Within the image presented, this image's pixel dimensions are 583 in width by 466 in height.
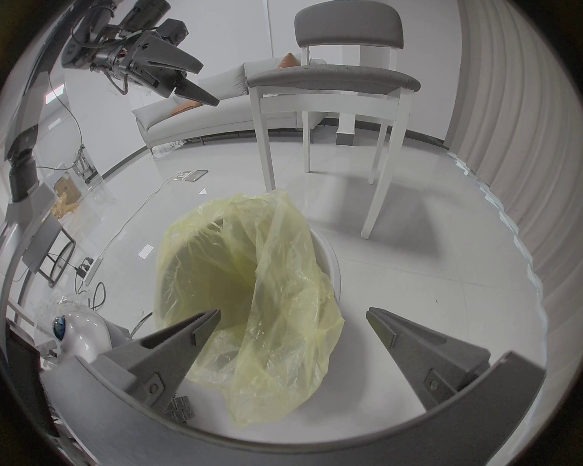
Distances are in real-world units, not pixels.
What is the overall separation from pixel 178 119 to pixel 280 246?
2115 mm

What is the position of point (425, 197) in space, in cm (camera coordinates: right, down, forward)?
(66.9, -17.5, 61.5)

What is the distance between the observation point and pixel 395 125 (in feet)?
0.800

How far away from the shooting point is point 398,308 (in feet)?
1.074

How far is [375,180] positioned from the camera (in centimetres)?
72.7

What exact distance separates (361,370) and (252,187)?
0.798 metres

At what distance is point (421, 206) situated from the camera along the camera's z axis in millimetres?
575

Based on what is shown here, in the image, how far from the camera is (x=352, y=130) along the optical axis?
39.82 inches

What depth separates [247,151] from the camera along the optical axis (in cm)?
114.0

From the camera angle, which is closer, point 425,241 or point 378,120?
point 425,241

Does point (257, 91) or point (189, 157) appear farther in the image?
point (189, 157)

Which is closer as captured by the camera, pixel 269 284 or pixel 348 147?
pixel 269 284

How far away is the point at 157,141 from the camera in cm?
155.6

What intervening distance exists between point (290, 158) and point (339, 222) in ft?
2.092

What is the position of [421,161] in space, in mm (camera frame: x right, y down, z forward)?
(1015, -556, 925)

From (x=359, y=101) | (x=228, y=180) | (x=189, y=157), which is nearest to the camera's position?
(x=359, y=101)

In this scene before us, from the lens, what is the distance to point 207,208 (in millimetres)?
224

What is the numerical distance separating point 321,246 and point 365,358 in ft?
0.968

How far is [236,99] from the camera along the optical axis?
1080 mm

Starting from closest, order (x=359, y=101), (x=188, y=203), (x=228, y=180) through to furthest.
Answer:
(x=359, y=101) → (x=188, y=203) → (x=228, y=180)

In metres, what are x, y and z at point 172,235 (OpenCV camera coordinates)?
(-0.169, 0.003, 0.192)

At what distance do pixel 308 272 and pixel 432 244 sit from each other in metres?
0.573

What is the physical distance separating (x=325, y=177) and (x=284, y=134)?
1.005 meters
